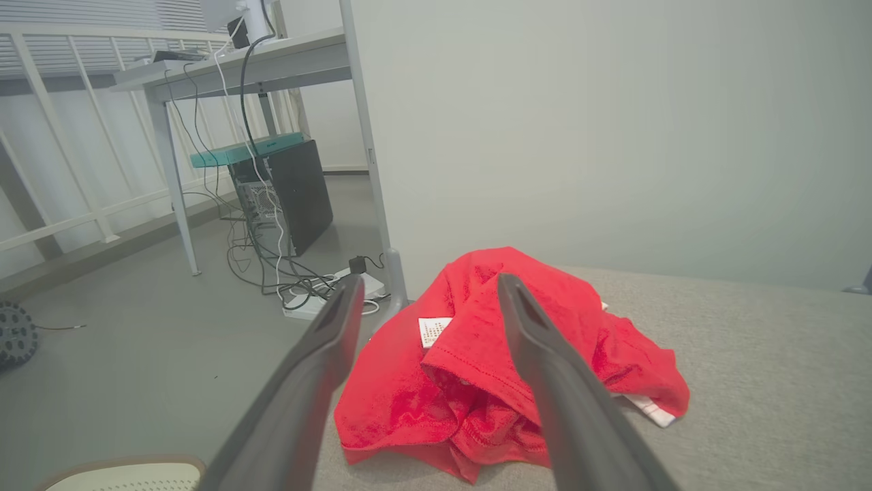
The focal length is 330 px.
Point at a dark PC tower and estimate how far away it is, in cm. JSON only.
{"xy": [291, 172], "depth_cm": 130.3}
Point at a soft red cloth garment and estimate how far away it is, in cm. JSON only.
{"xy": [437, 404], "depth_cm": 22.6}
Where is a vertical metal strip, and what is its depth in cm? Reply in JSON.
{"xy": [89, 193], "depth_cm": 138.6}
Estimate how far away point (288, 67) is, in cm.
77.5
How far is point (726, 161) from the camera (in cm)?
55.1
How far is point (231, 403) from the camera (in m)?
0.75
